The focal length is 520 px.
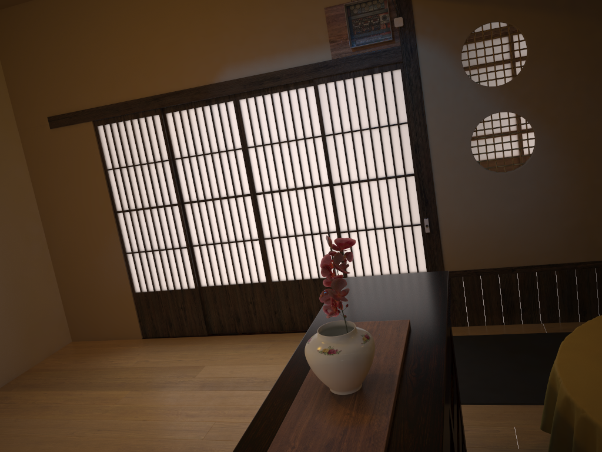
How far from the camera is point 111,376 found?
162 inches

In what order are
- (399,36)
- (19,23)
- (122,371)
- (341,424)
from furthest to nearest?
(19,23) → (122,371) → (399,36) → (341,424)

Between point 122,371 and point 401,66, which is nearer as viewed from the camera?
point 401,66

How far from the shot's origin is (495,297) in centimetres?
383

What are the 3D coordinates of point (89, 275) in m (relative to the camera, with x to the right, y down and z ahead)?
(-1.96, 0.59, 4.82)

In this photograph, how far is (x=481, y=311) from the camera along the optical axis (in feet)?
12.7

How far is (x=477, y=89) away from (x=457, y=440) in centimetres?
239

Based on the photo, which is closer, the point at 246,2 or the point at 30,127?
the point at 246,2

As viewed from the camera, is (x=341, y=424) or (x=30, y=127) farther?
(x=30, y=127)

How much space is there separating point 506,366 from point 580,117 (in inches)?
66.6

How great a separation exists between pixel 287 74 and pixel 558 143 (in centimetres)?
196

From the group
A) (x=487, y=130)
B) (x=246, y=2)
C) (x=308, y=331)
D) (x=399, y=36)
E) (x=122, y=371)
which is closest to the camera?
(x=308, y=331)

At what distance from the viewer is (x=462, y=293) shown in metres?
3.89

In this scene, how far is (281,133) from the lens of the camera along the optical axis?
6.17m

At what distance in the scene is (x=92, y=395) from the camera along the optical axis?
3838 millimetres

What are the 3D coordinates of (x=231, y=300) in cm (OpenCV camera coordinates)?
(-60, 77, 451)

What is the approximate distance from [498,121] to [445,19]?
1087 cm

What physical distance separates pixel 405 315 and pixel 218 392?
212 cm

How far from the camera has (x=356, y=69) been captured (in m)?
3.76

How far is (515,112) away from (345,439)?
117 inches

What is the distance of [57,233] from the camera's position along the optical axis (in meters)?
4.82

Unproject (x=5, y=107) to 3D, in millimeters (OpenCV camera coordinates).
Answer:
(-2604, -911, 4594)

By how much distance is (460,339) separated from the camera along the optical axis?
12.2 ft
